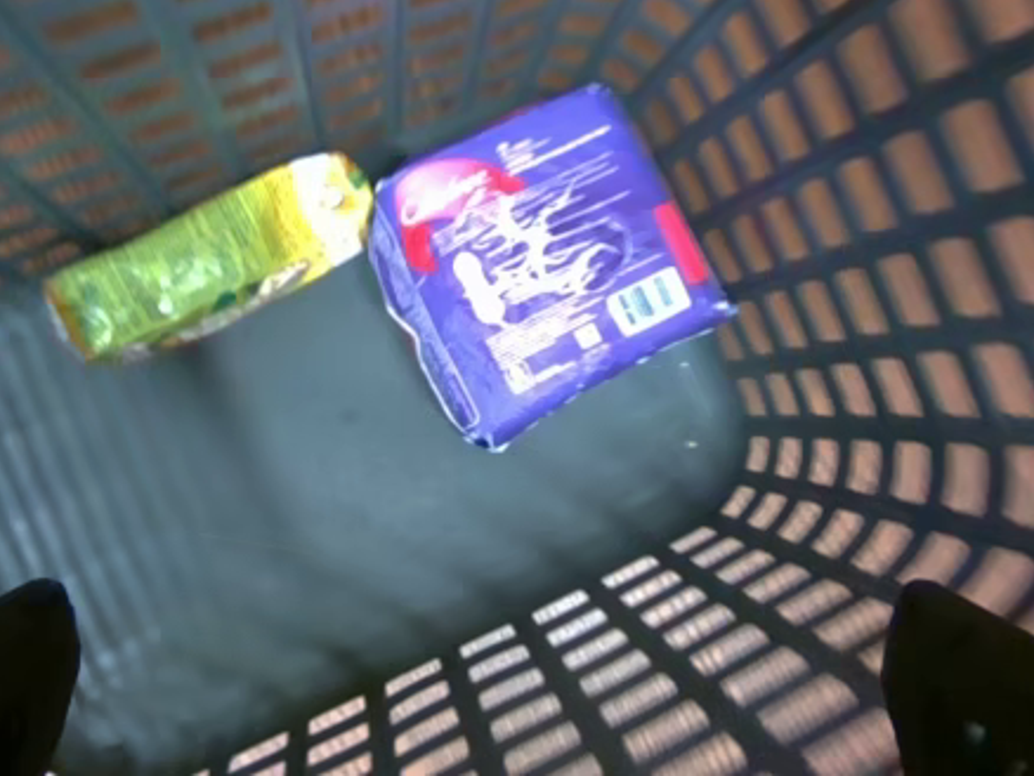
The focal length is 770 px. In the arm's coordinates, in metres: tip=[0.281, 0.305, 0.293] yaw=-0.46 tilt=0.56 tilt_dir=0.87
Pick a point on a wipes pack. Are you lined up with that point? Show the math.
Wipes pack: pixel (534, 246)
Where the gripper would land: (378, 473)
Offset right in the picture ≈ 0.060 m
Offset up in the picture ≈ 0.098 m
Picture right, in the arm's axes = (cos(yaw), sin(yaw)) = (cos(-0.46), sin(-0.46)) = (0.896, -0.444)
Picture up, in the arm's axes = (-sin(yaw), cos(yaw)) = (0.444, 0.896)
Move = offset right × picture right + offset up × picture up = 0.060 × (0.896, -0.444) + 0.098 × (0.444, 0.896) = (0.097, 0.061) m
Target = tip + move = (0.281, 0.305) + (0.097, 0.061) = (0.378, 0.366) m
Distance to move = √(0.097² + 0.061²) = 0.115 m
Lined up (within 0.02 m)? 0.115 ≥ 0.02, so no
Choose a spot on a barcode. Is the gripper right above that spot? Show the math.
Barcode: pixel (655, 300)
Where the gripper would land: (378, 473)
Offset right in the picture ≈ 0.112 m
Offset up in the picture ≈ 0.077 m
Picture right, in the arm's axes = (cos(yaw), sin(yaw)) = (cos(-0.46), sin(-0.46)) = (0.896, -0.444)
Picture up, in the arm's axes = (-sin(yaw), cos(yaw)) = (0.444, 0.896)
Move = offset right × picture right + offset up × picture up = 0.112 × (0.896, -0.444) + 0.077 × (0.444, 0.896) = (0.135, 0.019) m
Target = tip + move = (0.281, 0.305) + (0.135, 0.019) = (0.416, 0.324) m
Distance to move = √(0.135² + 0.019²) = 0.136 m
Lined up (within 0.02 m)? 0.136 ≥ 0.02, so no
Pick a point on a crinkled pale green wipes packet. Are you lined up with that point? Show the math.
Crinkled pale green wipes packet: pixel (145, 296)
Where the gripper would land: (378, 473)
Offset right in the picture ≈ -0.096 m
Offset up in the picture ≈ 0.073 m
Picture right, in the arm's axes = (cos(yaw), sin(yaw)) = (cos(-0.46), sin(-0.46)) = (0.896, -0.444)
Picture up, in the arm's axes = (-sin(yaw), cos(yaw)) = (0.444, 0.896)
Move = offset right × picture right + offset up × picture up = -0.096 × (0.896, -0.444) + 0.073 × (0.444, 0.896) = (-0.054, 0.108) m
Target = tip + move = (0.281, 0.305) + (-0.054, 0.108) = (0.227, 0.413) m
Distance to move = √((-0.054)² + 0.108²) = 0.121 m
Lined up (within 0.02 m)? 0.121 ≥ 0.02, so no
